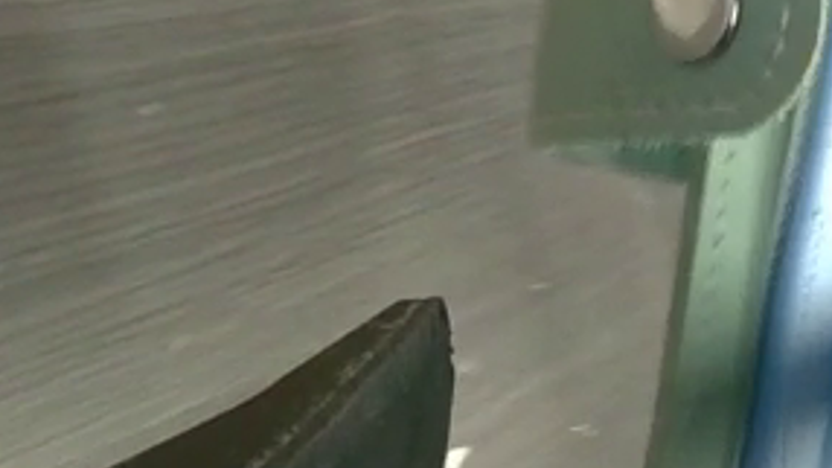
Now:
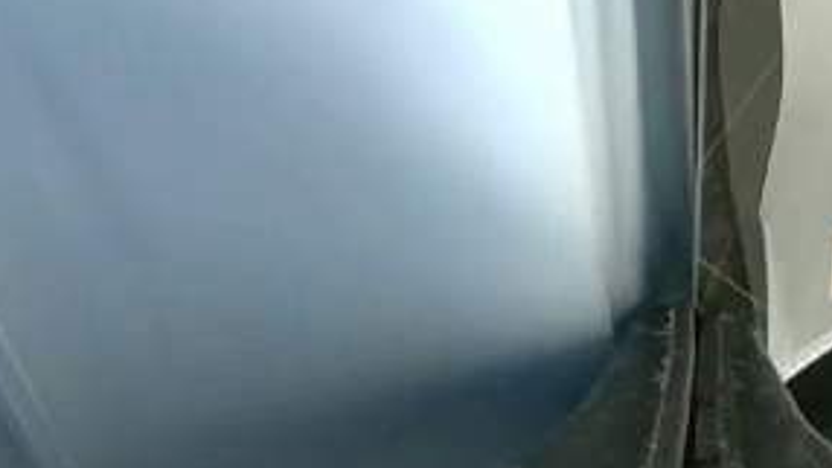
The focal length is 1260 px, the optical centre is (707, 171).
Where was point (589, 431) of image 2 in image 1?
on the gripper
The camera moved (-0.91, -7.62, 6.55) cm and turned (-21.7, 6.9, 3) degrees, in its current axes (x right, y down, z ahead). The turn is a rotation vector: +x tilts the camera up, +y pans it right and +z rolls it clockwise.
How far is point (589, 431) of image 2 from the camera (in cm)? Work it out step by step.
Same point in image 1: it moves with the camera, so can't triangulate
Depth ≈ 10.1 cm
